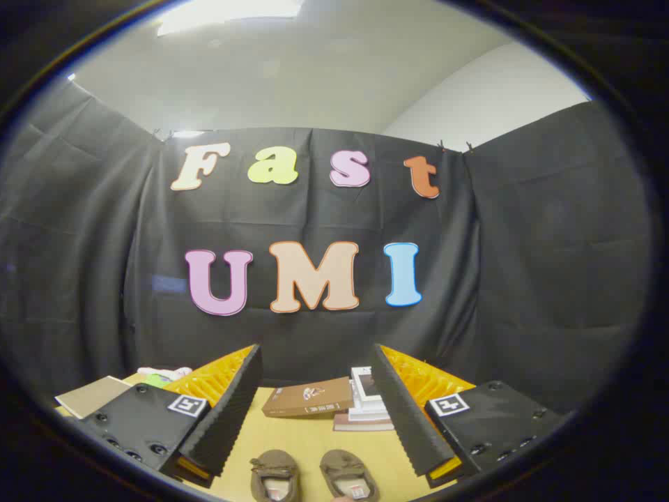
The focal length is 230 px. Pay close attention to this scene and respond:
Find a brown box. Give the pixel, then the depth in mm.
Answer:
(309, 399), 517 mm

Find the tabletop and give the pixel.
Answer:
(305, 436)

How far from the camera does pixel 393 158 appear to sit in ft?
3.630

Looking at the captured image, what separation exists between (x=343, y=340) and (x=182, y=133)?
5.369ft

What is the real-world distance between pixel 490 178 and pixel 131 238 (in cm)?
182.0

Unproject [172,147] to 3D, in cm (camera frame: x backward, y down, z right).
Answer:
(-98.7, -73.6, -96.3)

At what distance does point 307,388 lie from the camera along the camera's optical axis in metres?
0.588

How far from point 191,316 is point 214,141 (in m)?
1.059

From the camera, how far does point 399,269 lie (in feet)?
3.137

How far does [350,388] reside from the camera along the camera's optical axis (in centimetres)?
55.1

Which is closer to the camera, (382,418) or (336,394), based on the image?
(382,418)

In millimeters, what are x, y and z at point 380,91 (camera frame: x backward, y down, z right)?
(-1778, -1897, 502)

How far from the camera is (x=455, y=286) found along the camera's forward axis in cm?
94.0

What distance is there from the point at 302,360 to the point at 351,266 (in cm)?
49.3

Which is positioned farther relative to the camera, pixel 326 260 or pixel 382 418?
pixel 326 260

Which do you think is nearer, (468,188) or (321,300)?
(321,300)

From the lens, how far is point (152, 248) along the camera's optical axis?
2.761 ft

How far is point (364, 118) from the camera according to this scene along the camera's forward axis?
2233mm

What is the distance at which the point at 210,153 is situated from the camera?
101.0 cm
